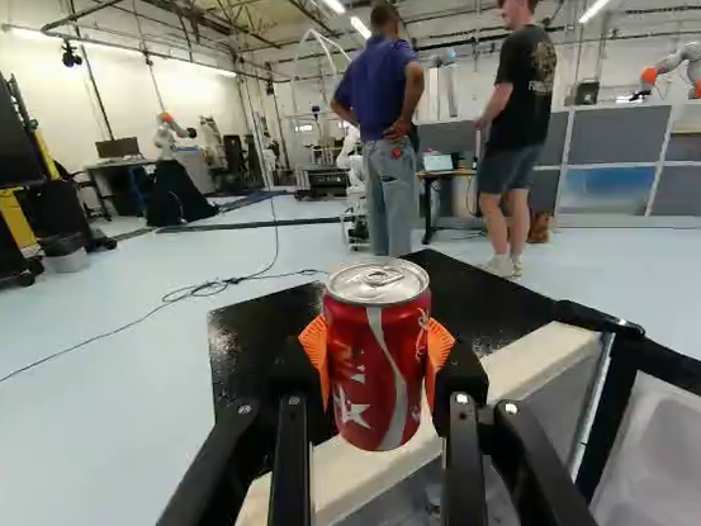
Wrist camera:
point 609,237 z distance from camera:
2.8 metres
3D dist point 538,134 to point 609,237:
1.7 metres
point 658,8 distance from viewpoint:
5.4 metres
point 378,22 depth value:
1.9 metres
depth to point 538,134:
1.9 metres
